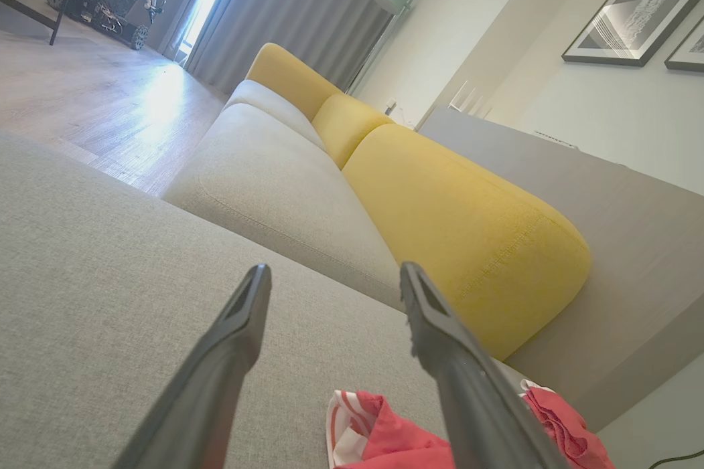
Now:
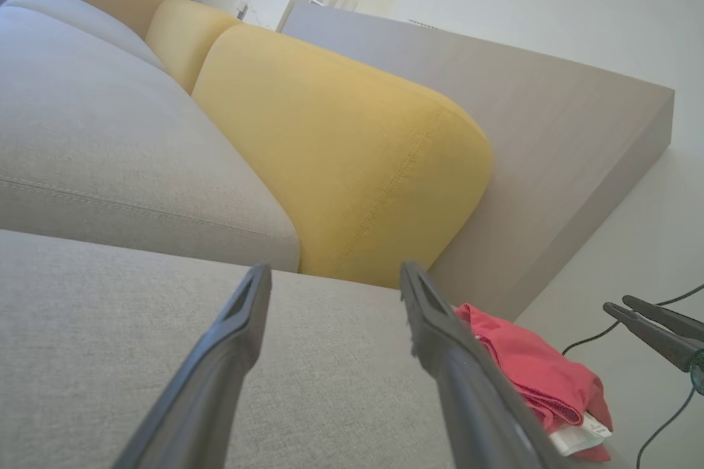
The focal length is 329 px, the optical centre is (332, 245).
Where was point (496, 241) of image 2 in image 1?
[587, 336]
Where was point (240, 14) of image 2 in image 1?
[388, 110]
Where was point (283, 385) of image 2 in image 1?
[396, 357]
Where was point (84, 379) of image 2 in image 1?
[321, 318]
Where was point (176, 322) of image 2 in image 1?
[349, 311]
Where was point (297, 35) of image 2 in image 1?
[432, 135]
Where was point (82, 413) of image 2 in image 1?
[322, 328]
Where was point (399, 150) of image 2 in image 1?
[500, 242]
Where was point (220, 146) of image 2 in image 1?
[362, 217]
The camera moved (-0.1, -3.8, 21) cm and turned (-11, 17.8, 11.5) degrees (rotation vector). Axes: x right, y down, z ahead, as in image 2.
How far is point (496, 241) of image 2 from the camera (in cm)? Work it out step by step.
In image 1: (587, 336)
Lens distortion: too large to triangulate
Depth by eye ≈ 70.7 cm
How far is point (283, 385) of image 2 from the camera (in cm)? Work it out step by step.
In image 1: (396, 357)
Lens distortion: small
With the camera's turn undone = (396, 357) rotated by (11, -17.8, -11.5) degrees = (306, 285)
Disparity in y = 285 - 385 = -100 px
Pixels from centre = 285 - 245 = 40 px
Depth = (focal length · move down - pixels from centre · move ahead) / disparity = (329 · (-3.8) - 40 · 21) / (-100) = (-1250.2 - 840) / (-100) = -2090.2 / (-100) = 20.9 cm
